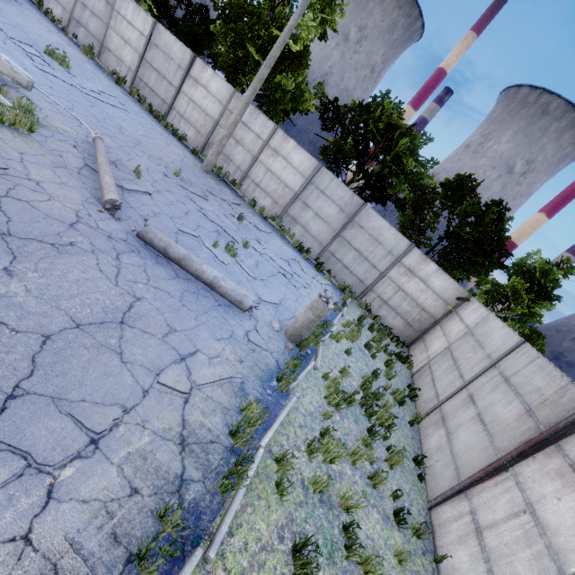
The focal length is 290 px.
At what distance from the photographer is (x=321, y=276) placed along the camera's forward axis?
13703 mm

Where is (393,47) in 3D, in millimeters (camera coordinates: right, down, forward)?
(26736, -60867, 72812)

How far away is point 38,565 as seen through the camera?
2334 mm

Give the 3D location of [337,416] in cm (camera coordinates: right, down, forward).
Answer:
(111, 287, 639)

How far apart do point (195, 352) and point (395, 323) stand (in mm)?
11342

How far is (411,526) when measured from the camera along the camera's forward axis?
5379 millimetres

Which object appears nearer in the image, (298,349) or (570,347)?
(298,349)

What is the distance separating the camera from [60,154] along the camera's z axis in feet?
23.0

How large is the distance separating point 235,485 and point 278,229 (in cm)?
1202

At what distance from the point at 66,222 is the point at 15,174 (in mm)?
1373

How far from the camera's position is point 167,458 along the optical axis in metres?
3.54

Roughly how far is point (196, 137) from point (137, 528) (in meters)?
16.9

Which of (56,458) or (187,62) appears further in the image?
(187,62)

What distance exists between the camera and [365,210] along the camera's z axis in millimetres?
13531

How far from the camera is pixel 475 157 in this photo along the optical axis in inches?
2680

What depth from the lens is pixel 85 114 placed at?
9.80m

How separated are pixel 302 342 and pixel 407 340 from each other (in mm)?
8332

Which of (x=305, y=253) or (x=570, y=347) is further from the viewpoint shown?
(x=570, y=347)

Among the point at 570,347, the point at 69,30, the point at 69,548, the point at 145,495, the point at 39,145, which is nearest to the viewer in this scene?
the point at 69,548

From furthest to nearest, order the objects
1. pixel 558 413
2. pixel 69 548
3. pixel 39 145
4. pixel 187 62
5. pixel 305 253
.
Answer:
pixel 187 62, pixel 305 253, pixel 39 145, pixel 558 413, pixel 69 548

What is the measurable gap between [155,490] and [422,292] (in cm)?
1295

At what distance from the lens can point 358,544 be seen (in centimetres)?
416

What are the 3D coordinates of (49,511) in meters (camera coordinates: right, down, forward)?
(-2.14, 2.02, 2.59)
